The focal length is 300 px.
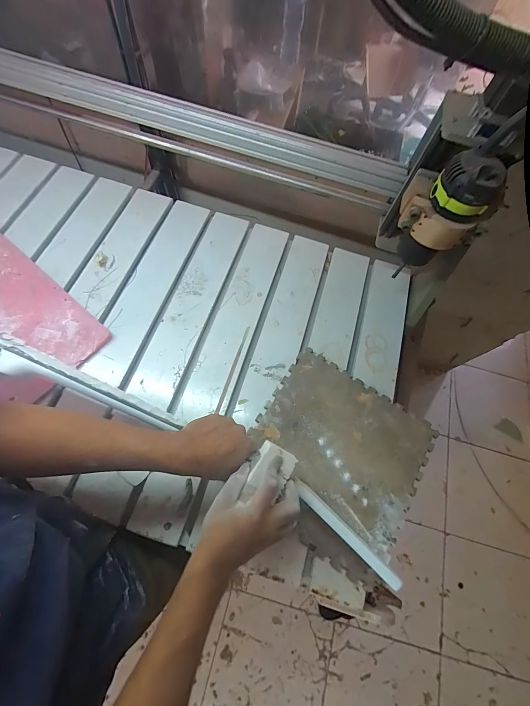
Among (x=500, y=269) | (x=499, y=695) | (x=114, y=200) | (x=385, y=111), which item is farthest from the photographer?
(x=385, y=111)

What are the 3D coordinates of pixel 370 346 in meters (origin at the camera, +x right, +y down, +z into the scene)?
(0.227, -0.015, 0.642)

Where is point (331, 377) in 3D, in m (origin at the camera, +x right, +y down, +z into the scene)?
(0.134, 0.049, 0.596)

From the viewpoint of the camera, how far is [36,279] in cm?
62.5

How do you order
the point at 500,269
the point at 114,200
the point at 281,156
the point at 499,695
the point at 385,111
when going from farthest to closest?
1. the point at 385,111
2. the point at 499,695
3. the point at 500,269
4. the point at 114,200
5. the point at 281,156

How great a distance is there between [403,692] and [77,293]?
1.620 metres

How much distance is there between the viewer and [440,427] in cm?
137.3

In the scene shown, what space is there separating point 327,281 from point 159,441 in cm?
52.6

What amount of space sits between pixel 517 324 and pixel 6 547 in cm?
144.1

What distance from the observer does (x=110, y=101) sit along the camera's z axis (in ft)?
1.851

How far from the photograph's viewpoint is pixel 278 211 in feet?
3.040

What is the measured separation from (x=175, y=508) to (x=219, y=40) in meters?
1.166

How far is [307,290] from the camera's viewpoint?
689 mm

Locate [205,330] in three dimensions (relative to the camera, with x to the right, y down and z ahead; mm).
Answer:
(-125, -48, 625)

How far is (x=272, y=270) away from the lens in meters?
0.695

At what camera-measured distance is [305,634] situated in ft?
3.511

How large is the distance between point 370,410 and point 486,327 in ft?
2.878

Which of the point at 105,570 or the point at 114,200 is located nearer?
the point at 105,570

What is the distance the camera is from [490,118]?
1.243 ft

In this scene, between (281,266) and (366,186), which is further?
(281,266)

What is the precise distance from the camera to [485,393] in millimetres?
1431

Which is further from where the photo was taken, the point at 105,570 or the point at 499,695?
the point at 499,695

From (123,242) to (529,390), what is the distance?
1.829 m
